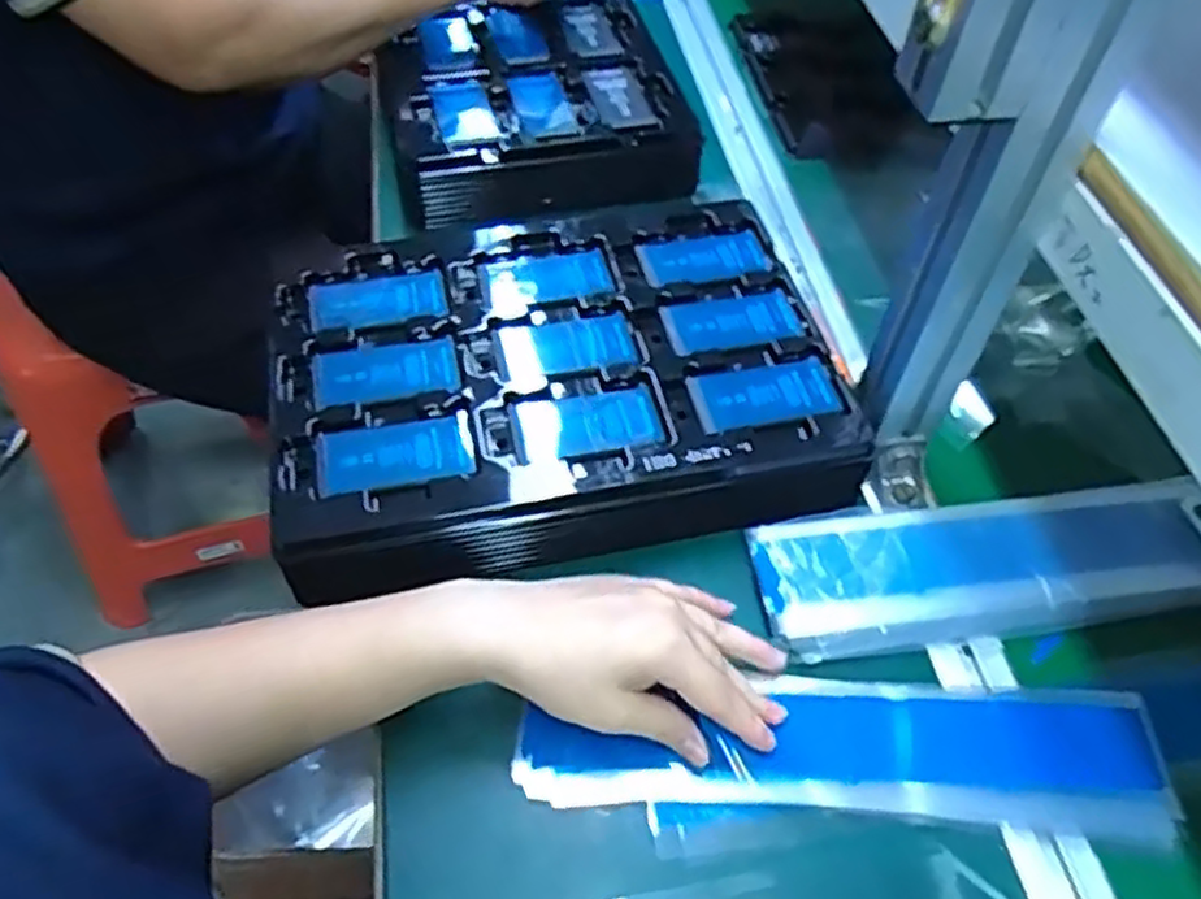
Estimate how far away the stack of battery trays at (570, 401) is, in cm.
57.1
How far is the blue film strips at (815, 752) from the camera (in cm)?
45.5
